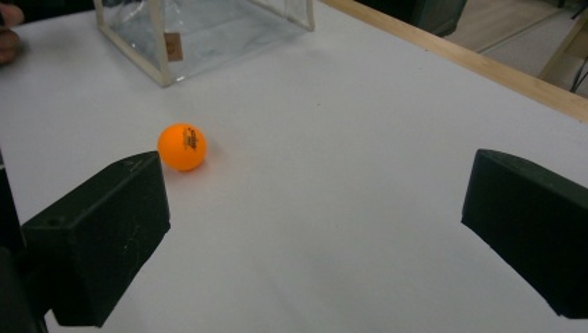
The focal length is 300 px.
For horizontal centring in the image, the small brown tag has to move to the right.
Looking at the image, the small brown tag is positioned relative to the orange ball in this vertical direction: up.
